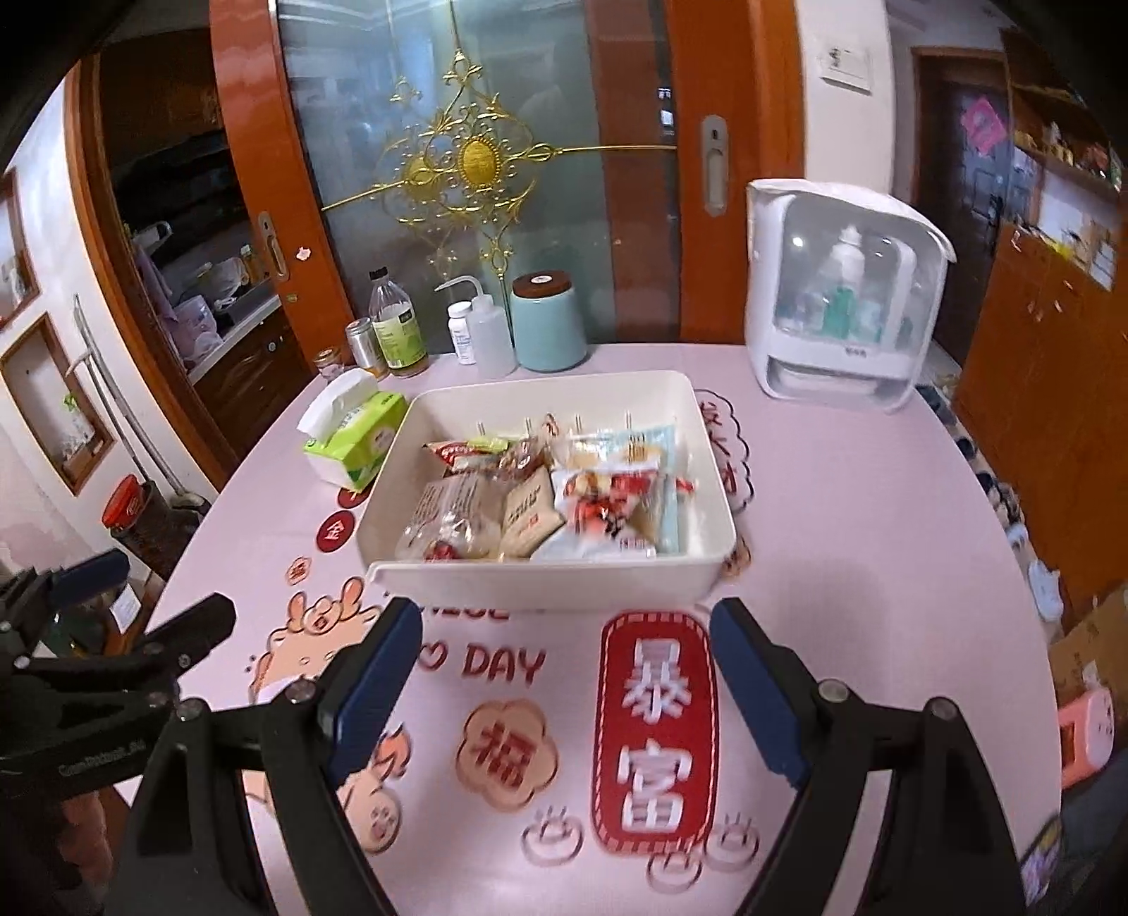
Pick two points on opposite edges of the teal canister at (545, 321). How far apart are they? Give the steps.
Physical size ~ 10.0 cm
Edge pixels: (512, 327), (581, 316)
Size in pixels = sqrt((581 - 512)**2 + (327 - 316)**2) = 70 px
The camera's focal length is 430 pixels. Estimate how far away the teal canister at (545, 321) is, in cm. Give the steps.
Distance = focal length * physical size / size in pixels = 430 * 10.0 / 70 = 61.4 cm
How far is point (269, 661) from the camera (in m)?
0.343
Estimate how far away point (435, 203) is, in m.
0.560
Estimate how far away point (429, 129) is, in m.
0.461
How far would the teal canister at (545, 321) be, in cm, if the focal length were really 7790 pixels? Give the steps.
Distance = focal length * physical size / size in pixels = 7790 * 10.0 / 70 = 1112.9 cm
